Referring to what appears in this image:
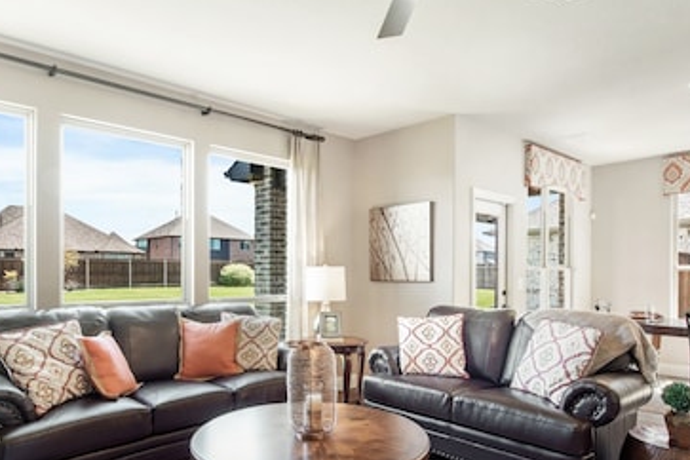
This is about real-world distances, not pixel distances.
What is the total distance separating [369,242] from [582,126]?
7.92 feet

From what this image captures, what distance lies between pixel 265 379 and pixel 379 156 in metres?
2.95

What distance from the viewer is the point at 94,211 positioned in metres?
3.63

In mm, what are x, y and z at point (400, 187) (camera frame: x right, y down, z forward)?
(545, -408, 5090)

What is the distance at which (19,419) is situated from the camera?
7.12 feet

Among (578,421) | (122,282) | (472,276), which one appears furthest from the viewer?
(472,276)

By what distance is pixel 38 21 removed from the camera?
292 cm

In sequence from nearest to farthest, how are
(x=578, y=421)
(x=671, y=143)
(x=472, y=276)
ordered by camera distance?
(x=578, y=421), (x=472, y=276), (x=671, y=143)

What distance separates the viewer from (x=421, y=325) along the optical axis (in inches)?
143

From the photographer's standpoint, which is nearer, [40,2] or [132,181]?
[40,2]

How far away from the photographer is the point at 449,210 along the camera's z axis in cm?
464

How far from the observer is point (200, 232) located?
4142 mm

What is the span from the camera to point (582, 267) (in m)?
6.56

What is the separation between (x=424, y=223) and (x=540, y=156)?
1838 mm

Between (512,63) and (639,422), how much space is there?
3.03m

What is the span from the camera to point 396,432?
6.82 feet

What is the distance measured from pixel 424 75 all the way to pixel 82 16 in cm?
235

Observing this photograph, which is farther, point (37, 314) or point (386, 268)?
point (386, 268)

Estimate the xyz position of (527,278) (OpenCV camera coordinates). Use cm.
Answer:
(203, 58, 555)

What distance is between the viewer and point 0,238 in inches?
124

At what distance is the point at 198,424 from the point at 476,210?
333cm

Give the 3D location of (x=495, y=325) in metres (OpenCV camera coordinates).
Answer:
(1.07, 0.71, 3.51)

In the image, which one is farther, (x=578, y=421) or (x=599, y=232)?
(x=599, y=232)
